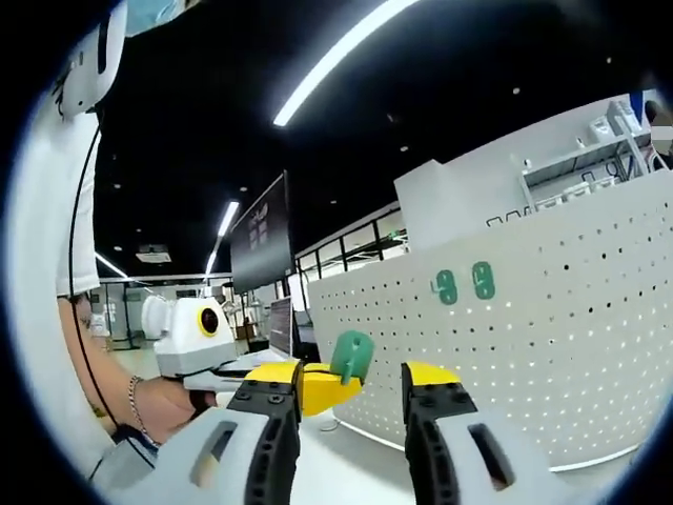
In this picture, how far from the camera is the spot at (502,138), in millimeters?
1975 millimeters
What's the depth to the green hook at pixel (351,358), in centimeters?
13.4 centimeters
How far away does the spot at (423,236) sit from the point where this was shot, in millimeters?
2804 millimeters
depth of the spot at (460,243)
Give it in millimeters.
249 millimeters
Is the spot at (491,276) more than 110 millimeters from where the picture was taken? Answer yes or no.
yes
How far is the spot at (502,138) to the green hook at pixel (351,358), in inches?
120.8 inches
